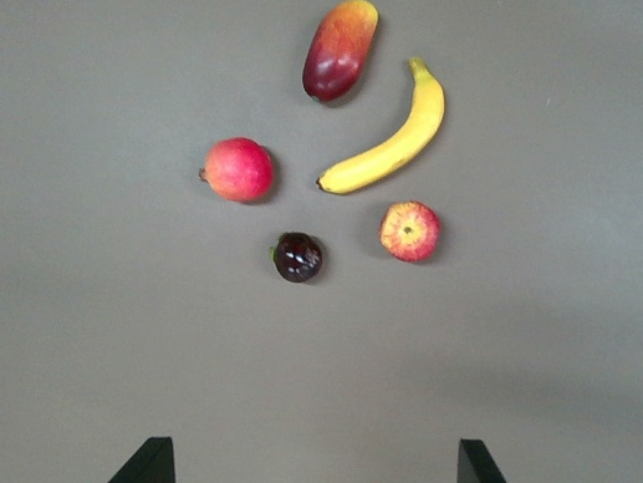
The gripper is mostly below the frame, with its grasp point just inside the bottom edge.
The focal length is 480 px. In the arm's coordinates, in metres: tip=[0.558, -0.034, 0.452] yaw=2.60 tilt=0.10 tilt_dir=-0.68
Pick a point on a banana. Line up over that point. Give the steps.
Banana: at (360, 171)
Going straight down, the gripper lands at: (373, 303)
Error right in the picture ≈ -0.012 m
Error up in the picture ≈ 0.161 m
Picture right, in the arm's axes = (cos(yaw), sin(yaw)) = (cos(2.60), sin(2.60)) = (-0.857, 0.516)
Picture up, in the arm's axes = (-sin(yaw), cos(yaw)) = (-0.516, -0.857)
Move = error right × picture right + error up × picture up = -0.012 × (-0.857, 0.516) + 0.161 × (-0.516, -0.857) = (-0.073, -0.144) m
New position = tip + move = (0.558, -0.034) + (-0.073, -0.144) = (0.485, -0.178) m
Length of the move = √((-0.073)² + (-0.144)²) = 0.161 m
Lined up to begin with (within 0.02 m)? 0.161 ≥ 0.02, so no
